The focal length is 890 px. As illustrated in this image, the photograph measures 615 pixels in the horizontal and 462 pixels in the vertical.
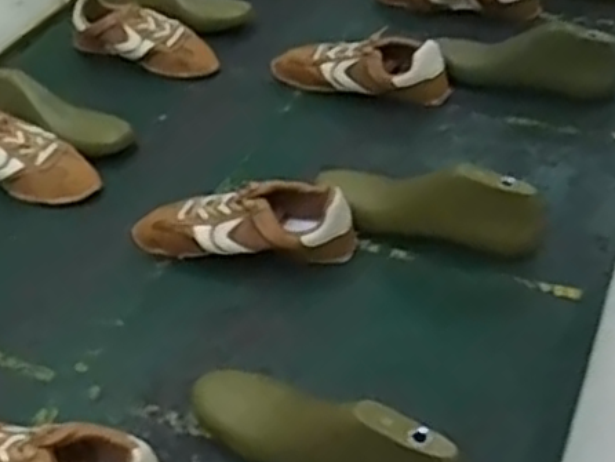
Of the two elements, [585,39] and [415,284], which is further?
[585,39]

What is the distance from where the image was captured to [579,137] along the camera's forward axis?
106.9cm

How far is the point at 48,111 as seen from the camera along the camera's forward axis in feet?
3.559

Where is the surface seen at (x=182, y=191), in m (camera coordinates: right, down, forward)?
(-0.149, -0.047, 1.053)

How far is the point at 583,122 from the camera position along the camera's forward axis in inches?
42.67

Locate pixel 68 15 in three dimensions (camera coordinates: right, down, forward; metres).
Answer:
(-0.347, -0.312, 1.273)

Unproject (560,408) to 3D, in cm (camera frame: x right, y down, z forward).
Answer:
(20.1, 14.2, 72.8)

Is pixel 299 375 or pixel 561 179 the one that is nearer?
pixel 299 375

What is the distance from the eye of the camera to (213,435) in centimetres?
73.6

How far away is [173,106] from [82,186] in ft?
0.713

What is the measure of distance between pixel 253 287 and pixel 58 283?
0.208 metres

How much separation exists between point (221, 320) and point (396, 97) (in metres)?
0.424

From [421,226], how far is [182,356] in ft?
0.927

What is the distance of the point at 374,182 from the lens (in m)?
0.941

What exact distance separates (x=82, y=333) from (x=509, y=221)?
435 millimetres

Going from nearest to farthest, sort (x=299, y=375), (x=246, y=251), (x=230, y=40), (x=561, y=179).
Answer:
1. (x=299, y=375)
2. (x=246, y=251)
3. (x=561, y=179)
4. (x=230, y=40)

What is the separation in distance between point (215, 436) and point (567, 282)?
1.269ft

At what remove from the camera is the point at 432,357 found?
2.616 feet

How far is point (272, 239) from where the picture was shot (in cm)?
87.6

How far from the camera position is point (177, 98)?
3.814 feet

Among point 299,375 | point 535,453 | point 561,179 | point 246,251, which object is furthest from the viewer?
point 561,179

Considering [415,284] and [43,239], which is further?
[43,239]

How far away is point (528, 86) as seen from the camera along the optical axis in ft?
3.716
